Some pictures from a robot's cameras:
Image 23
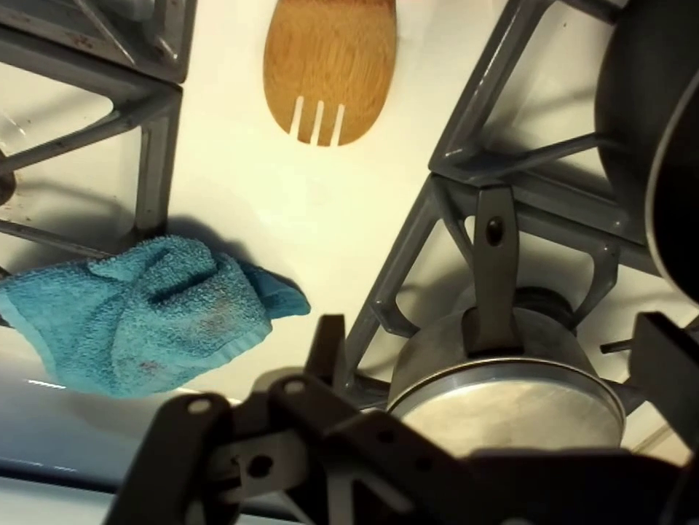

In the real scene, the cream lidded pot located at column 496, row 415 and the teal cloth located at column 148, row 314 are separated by 20.7 centimetres, point to point.
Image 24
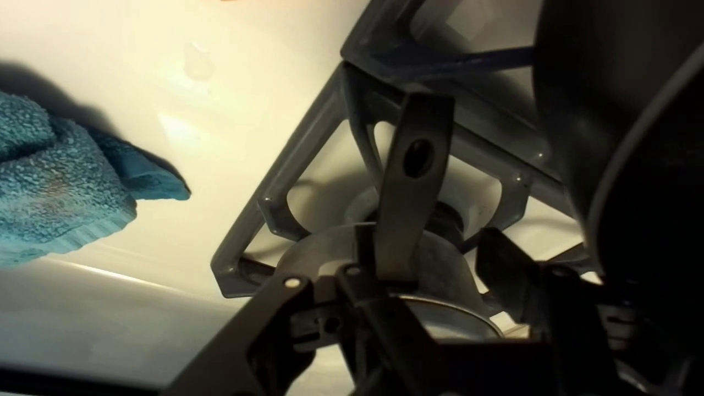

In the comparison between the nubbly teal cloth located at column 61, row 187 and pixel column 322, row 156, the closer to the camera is the nubbly teal cloth located at column 61, row 187.
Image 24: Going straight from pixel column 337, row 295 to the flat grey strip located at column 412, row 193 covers 5.4 centimetres.
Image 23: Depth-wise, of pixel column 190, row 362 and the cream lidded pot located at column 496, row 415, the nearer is the cream lidded pot located at column 496, row 415.
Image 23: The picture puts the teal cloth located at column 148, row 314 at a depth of 31.0 centimetres.
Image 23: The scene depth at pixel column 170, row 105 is 29.2 centimetres.
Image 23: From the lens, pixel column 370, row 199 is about 33.1 centimetres away.
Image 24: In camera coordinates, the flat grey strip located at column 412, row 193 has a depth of 15.5 centimetres.
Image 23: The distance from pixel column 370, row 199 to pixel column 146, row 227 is 14.2 centimetres.
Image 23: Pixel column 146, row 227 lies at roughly 34.7 centimetres from the camera.
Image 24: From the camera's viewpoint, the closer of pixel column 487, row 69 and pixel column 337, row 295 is pixel column 337, row 295.
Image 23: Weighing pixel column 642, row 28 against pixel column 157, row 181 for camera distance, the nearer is pixel column 642, row 28.
